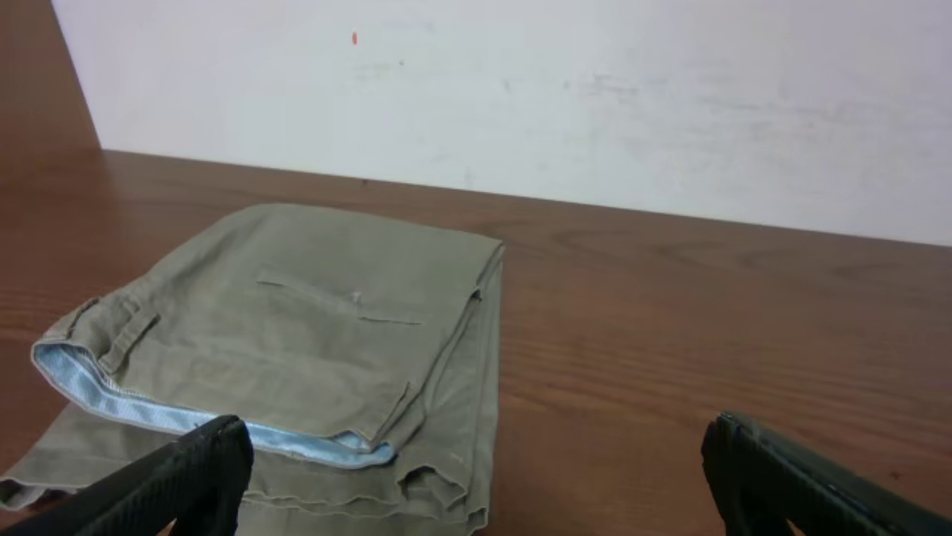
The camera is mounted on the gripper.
Suppose the grey cloth seen at (x=308, y=325) gets flicked horizontally so it leaves the picture as soon as possible. Does it go right or left?
[1] right
[2] left
Answer:
2
To bring the grey cloth seen at (x=308, y=325) to the middle of the view, should the viewport pan left or right?
[1] left
[2] right
Answer:
1
